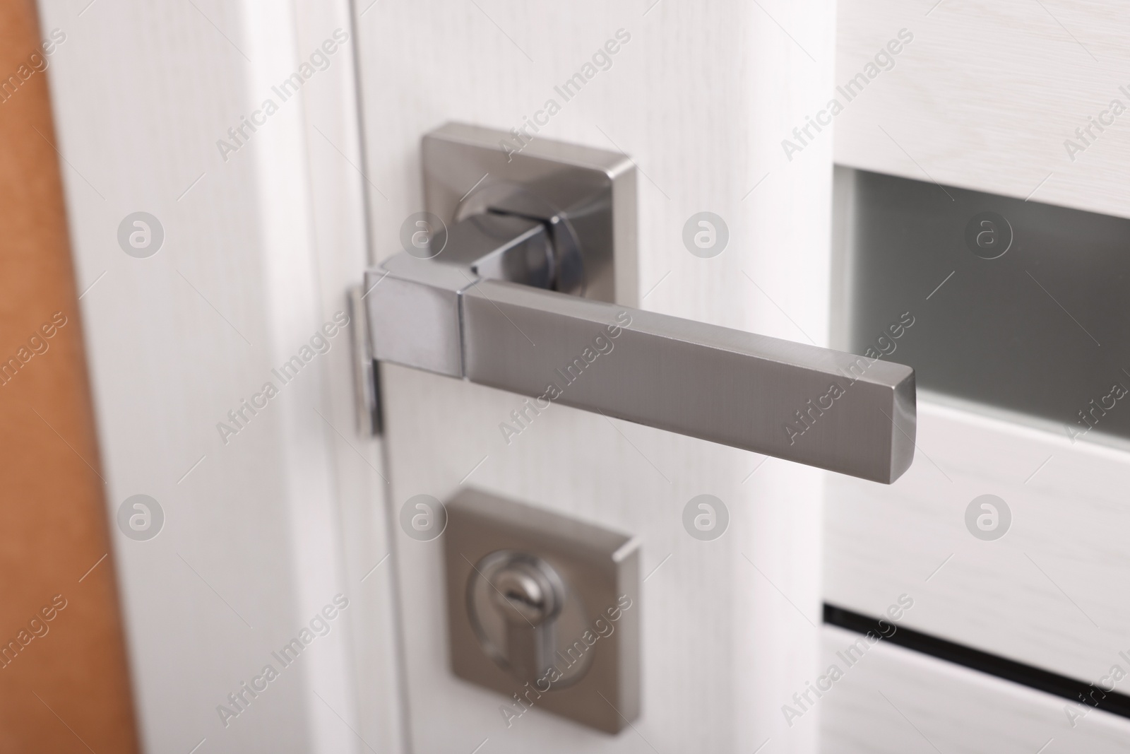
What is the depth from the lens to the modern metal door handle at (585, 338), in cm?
74.7
